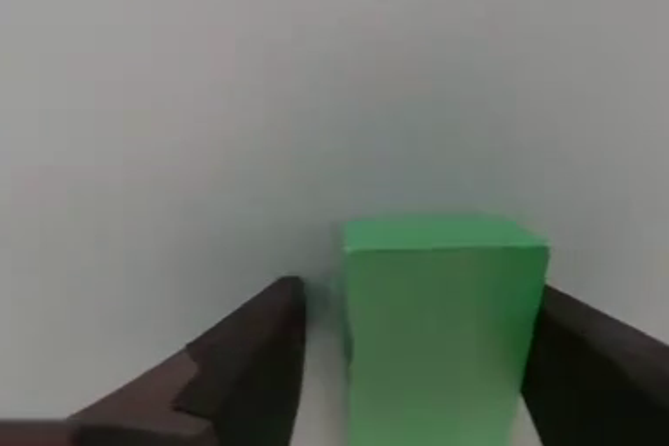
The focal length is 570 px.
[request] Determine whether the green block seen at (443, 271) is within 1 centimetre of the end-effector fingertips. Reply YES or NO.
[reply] NO
